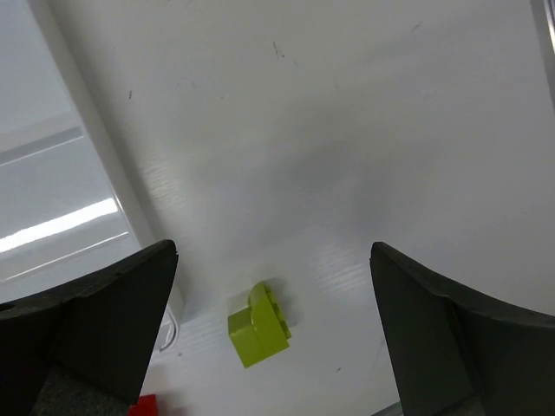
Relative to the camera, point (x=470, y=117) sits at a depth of 303 mm.
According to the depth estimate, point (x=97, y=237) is 253 mm from the camera.
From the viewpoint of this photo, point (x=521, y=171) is 320 mm away.
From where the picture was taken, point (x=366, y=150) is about 288 mm away.
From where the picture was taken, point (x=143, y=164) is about 256 mm away.
